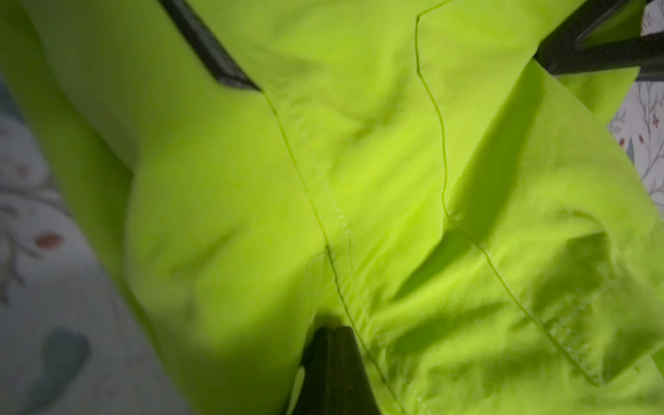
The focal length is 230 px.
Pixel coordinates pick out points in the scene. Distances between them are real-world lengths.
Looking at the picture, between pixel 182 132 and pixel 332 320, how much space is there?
83 mm

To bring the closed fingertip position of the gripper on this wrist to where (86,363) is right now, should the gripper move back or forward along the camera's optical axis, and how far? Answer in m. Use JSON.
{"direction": "back", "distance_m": 0.021}

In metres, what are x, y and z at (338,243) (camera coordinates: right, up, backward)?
(0.003, -0.014, -0.094)

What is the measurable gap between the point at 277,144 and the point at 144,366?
0.08 m

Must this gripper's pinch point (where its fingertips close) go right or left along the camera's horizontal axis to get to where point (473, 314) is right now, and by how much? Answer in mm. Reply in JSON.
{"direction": "right", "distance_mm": 64}

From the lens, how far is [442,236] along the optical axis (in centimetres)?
10.9

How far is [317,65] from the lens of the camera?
83 millimetres

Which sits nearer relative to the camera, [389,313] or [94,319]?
[94,319]

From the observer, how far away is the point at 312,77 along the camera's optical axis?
3.23 inches

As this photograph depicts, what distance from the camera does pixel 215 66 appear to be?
0.07 metres

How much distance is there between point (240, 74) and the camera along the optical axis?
70mm

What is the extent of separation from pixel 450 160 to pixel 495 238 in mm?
40

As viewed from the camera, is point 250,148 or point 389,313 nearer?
point 250,148

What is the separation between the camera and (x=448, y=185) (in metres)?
0.11

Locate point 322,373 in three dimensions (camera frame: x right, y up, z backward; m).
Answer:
(-0.003, -0.047, -0.069)

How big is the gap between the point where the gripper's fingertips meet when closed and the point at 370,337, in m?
0.02

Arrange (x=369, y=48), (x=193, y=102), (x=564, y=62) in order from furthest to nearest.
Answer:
(x=564, y=62) > (x=369, y=48) > (x=193, y=102)

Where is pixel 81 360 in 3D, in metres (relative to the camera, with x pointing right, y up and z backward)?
(-0.080, -0.046, -0.074)

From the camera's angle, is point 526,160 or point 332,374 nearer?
point 332,374

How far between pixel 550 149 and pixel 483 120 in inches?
1.56

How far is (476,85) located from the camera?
0.374 ft

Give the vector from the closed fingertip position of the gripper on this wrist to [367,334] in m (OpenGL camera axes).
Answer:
(0.016, -0.004, -0.010)

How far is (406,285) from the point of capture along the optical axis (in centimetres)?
10.7

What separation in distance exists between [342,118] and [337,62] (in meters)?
0.02

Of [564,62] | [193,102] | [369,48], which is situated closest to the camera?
[193,102]

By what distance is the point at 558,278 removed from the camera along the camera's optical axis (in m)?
0.11

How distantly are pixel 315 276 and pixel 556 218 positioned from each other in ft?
0.40
